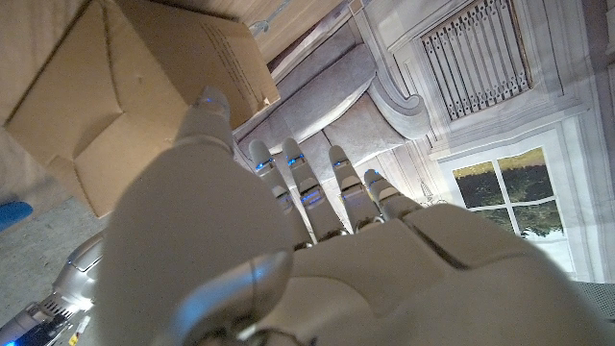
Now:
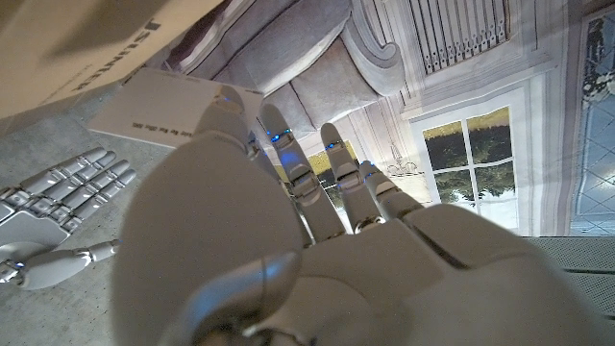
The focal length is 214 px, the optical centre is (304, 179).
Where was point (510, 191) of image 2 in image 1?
[558, 232]
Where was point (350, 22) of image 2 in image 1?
[375, 80]
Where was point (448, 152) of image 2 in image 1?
[481, 190]
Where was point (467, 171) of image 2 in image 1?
[504, 210]
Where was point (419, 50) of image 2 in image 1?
[442, 100]
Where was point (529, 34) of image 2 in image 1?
[553, 82]
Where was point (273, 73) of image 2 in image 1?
[307, 123]
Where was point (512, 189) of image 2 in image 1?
[560, 230]
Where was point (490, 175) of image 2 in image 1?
[531, 214]
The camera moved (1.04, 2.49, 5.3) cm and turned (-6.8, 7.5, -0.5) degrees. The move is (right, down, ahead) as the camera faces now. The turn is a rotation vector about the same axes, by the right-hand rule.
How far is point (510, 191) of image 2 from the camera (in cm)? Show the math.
In image 1: (558, 232)
Lens distortion: small
Corrected for the turn = (558, 232) rotated by (6.8, -7.5, 0.5) degrees = (495, 203)
Parallax in x = 495 - 510 = -15 px
Pixels from centre = 495 - 304 = 191 px
Depth = (focal length · move right - pixels from centre · move ahead) / parallax = (214 · 1.04 - 191 · 5.3) / (-15) = (222.56 - 1012.3) / (-15) = -789.74 / (-15) = 52.6 cm
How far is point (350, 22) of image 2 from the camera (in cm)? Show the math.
In image 1: (375, 80)
Lens distortion: small, but non-square pixels can throw off triangulation
Depth ≈ 44.9 cm
